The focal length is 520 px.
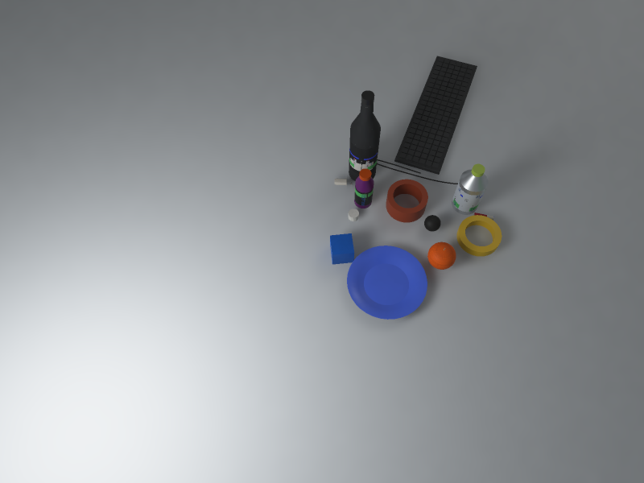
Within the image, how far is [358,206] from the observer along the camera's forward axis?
1.41 metres

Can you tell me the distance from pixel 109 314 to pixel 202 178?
444 mm

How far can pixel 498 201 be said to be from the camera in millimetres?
1411

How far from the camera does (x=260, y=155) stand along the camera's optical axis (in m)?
1.50

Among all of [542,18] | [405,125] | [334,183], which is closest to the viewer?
[334,183]

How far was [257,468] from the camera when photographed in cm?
111.2

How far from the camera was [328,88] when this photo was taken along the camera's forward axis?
1618mm

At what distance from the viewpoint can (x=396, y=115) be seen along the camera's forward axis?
5.119 feet

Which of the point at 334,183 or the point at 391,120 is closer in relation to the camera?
the point at 334,183

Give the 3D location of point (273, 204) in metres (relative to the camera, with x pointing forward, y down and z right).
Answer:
(1.423, -0.100, -0.133)

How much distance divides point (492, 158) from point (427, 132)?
196 millimetres

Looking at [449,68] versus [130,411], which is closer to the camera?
[130,411]

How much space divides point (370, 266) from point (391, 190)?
8.42 inches

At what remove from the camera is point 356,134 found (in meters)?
1.29

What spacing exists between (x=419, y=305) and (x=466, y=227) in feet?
0.83

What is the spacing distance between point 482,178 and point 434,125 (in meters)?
0.30

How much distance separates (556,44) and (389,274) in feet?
3.28

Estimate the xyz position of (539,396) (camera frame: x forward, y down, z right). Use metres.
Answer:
(1.169, 0.347, 0.488)

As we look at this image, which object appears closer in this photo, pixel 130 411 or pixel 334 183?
pixel 130 411

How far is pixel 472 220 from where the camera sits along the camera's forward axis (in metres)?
1.36

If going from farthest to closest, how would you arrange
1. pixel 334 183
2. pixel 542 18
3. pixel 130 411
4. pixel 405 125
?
pixel 542 18, pixel 405 125, pixel 334 183, pixel 130 411

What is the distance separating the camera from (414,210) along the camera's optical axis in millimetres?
1348

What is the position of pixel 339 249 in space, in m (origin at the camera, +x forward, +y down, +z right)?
(1.292, 0.019, 0.043)
